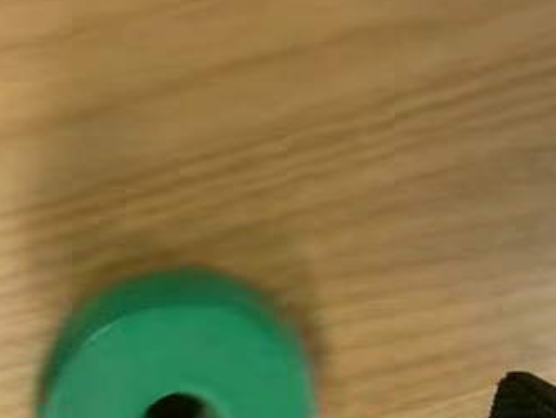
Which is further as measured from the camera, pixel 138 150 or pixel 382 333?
pixel 382 333

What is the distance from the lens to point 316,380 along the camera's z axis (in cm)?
15.9

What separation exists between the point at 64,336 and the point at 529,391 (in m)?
0.087

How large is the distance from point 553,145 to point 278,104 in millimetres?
65

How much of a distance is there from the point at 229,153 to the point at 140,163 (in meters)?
0.020

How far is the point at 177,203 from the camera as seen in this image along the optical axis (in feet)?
0.467

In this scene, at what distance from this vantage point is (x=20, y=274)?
0.138 metres

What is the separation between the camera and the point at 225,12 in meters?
0.136

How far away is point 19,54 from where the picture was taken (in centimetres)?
12.8

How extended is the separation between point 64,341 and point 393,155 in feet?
0.269

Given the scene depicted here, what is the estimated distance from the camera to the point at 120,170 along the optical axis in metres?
0.138

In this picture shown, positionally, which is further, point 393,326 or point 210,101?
point 393,326

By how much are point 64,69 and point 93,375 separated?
6.3 cm

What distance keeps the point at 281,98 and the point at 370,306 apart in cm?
5.3

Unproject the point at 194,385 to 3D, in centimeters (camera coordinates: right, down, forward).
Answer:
(-1.7, 3.5, 13.0)

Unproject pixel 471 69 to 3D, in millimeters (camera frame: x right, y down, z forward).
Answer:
(42, -31, 151)

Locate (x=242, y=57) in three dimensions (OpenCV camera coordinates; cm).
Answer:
(-0.8, -3.2, 13.9)

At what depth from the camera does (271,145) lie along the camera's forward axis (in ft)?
0.473

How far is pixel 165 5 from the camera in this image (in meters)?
0.133

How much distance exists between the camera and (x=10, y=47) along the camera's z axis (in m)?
0.127
